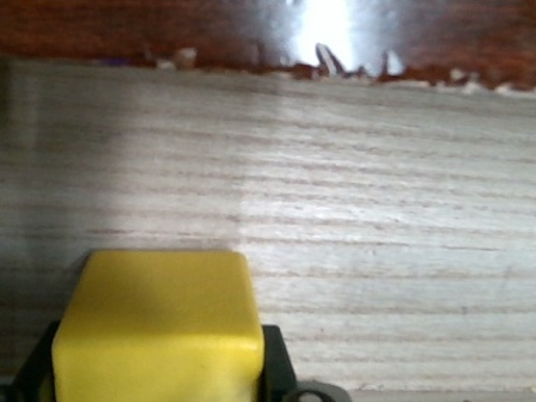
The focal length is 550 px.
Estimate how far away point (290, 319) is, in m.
0.185
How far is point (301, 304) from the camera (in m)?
0.185
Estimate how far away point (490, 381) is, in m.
0.200
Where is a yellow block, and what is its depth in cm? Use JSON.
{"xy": [158, 373], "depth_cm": 12.5}
